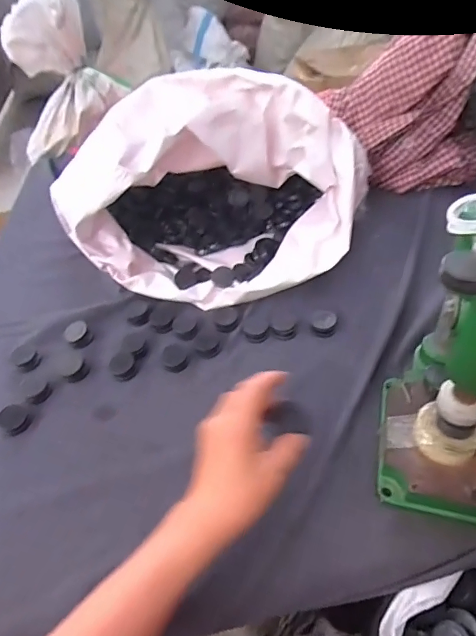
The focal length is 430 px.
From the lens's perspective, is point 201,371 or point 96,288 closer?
point 201,371

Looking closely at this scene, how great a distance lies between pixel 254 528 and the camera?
407 mm

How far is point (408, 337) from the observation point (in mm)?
547

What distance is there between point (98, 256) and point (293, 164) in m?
0.306

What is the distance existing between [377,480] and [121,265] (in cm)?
42.2

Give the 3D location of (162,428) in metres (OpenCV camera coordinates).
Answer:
(-0.086, 0.127, 0.495)

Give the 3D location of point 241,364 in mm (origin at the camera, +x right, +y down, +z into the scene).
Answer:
(4, 59, 550)

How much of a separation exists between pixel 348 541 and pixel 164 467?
200 mm

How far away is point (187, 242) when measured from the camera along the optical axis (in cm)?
71.3

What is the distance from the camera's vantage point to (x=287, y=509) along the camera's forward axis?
1.349 ft

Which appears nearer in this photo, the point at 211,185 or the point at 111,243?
the point at 111,243

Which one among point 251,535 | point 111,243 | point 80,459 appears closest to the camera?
point 251,535

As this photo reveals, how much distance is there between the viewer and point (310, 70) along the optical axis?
6.080 ft

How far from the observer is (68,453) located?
470mm

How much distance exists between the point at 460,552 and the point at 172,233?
592 mm

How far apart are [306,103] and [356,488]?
445 millimetres

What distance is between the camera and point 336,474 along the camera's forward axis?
0.430m

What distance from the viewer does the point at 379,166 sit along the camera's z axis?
783 millimetres

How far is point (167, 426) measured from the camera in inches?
19.54

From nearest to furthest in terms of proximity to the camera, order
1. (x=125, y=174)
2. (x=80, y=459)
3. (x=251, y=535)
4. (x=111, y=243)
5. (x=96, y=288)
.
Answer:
1. (x=251, y=535)
2. (x=80, y=459)
3. (x=125, y=174)
4. (x=111, y=243)
5. (x=96, y=288)

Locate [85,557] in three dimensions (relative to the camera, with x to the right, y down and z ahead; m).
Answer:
(-0.144, 0.227, 0.408)

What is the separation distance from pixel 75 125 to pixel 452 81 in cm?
81.4

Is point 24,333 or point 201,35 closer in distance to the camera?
point 24,333
